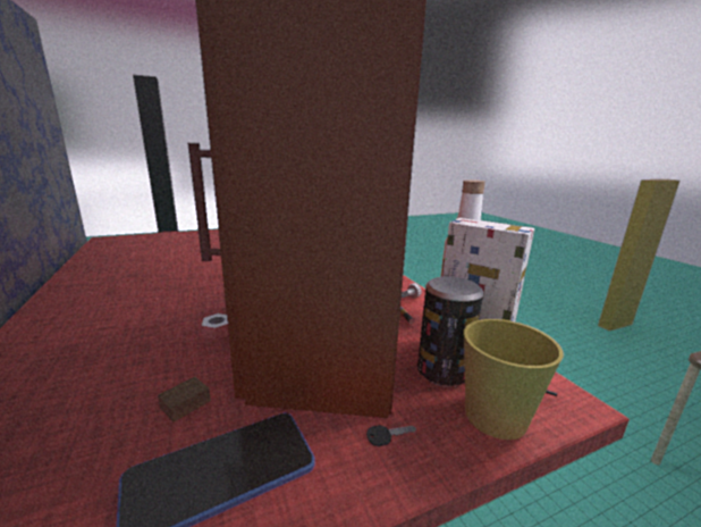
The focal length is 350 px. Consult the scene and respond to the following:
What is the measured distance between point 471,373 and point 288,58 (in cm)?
32.7

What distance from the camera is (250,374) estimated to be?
0.37m

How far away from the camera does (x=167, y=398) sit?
365 mm

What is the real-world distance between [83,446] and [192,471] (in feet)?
0.40

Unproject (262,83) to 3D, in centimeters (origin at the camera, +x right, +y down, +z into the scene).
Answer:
(-7.0, -14.3, 27.6)

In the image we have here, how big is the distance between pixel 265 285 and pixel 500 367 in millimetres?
230

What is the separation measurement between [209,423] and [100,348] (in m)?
0.24

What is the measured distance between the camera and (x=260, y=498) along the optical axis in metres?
0.28

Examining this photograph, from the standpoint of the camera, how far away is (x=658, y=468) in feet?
4.25

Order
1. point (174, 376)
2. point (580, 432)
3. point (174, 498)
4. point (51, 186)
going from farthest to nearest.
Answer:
point (51, 186), point (174, 376), point (580, 432), point (174, 498)

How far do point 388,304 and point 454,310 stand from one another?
0.323 ft

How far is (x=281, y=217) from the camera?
310 millimetres

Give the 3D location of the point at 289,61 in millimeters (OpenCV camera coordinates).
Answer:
(-47, -156, 270)

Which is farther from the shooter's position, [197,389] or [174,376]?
[174,376]

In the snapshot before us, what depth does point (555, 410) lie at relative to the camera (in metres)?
0.39

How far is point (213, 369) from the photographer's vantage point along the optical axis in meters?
0.44

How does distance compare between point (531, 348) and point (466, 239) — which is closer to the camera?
point (531, 348)

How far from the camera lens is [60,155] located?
887 mm

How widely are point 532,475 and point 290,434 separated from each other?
0.24m

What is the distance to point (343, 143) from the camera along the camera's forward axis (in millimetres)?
286

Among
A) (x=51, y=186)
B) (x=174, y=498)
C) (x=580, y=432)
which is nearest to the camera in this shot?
(x=174, y=498)

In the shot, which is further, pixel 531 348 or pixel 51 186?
pixel 51 186

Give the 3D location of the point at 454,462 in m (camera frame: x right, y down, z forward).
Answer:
(0.096, 0.185, 0.322)
